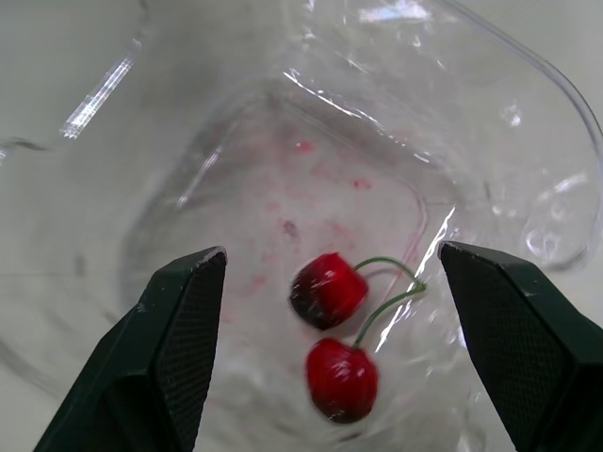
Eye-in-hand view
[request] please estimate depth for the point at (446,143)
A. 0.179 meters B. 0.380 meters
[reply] A.
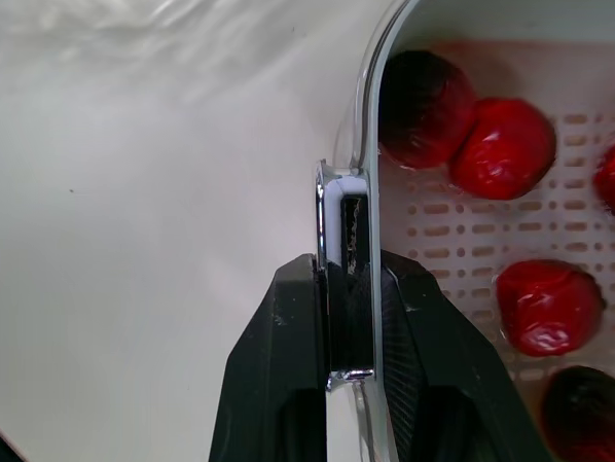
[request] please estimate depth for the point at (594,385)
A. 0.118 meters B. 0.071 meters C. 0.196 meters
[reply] A.
